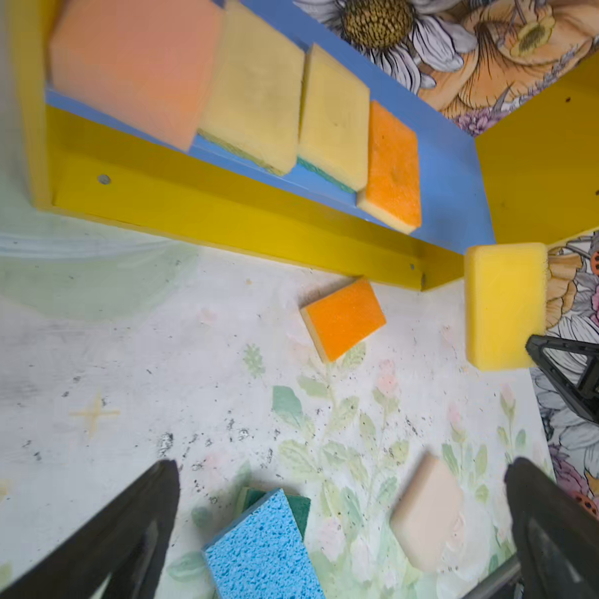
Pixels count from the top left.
> To make the orange sponge at [341, 319] as far from the camera as the peach-pink rectangular foam sponge at [132, 51], which way would the orange sponge at [341, 319] need to move, toward the camera or away from the camera?
(A) away from the camera
(B) toward the camera
B
> Reading the photo row by row from the bottom, which of the orange sponge at [341, 319] or the yellow foam sponge at [251, 113] would you reach first?
(A) the yellow foam sponge
(B) the orange sponge
B
> In the camera image, which way should you not move to go from the orange sponge at [341, 319] toward the peach-pink rectangular foam sponge at [132, 51], left or right?
(A) left
(B) right
B
> To protect a centred gripper from the peach-pink rectangular foam sponge at [132, 51], on which side should a bumper pad go, left or right?
(A) right
(B) left
B
> Calling sorted(objects, key=lambda o: o.y) on pixel coordinates with y pointing down, which is last, the orange sponge at [341, 319] or the peach-pink rectangular foam sponge at [132, 51]?
(A) the peach-pink rectangular foam sponge
(B) the orange sponge
B
> Which direction, left or right as seen in the image, should the yellow foam sponge at [251, 113] be nudged to get it farther from the orange sponge at [341, 319]?
(A) left
(B) right
A
